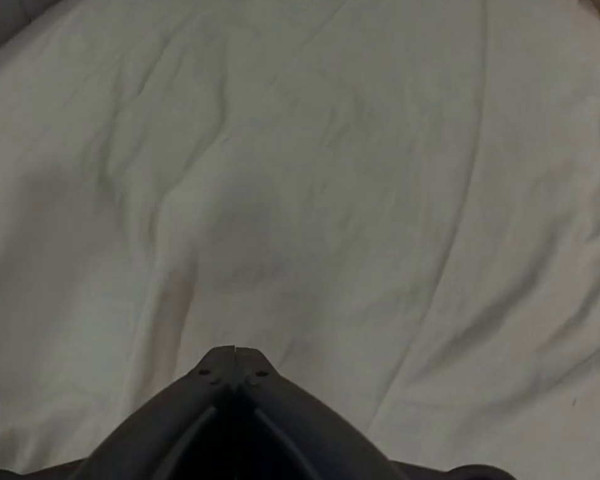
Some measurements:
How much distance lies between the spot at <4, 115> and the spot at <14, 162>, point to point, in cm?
15.8 cm
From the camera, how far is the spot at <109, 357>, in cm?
22.2 cm
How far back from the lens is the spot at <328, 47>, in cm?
39.2 cm
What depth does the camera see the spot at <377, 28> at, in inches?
16.2 in
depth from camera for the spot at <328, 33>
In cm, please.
40.9 cm
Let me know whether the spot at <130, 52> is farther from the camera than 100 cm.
no
